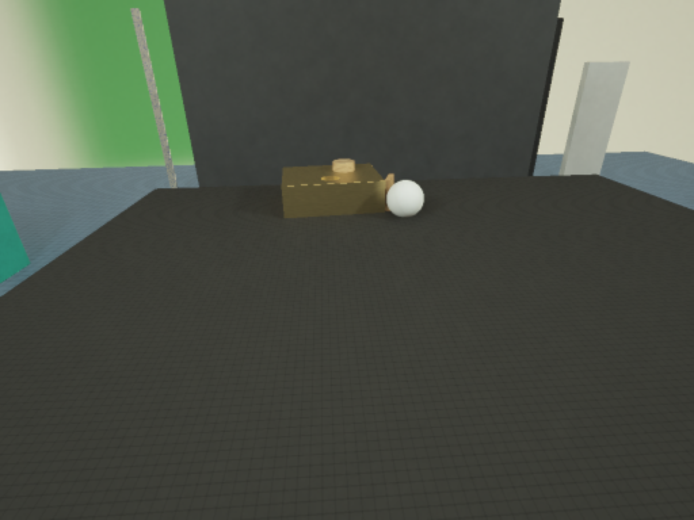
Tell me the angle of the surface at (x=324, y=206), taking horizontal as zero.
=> About 90°.
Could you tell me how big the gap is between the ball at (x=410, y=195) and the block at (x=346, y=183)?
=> About 9 mm.
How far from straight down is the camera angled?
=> About 64°.
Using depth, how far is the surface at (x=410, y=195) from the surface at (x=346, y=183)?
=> About 119 mm.
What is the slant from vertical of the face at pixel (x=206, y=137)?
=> About 0°.
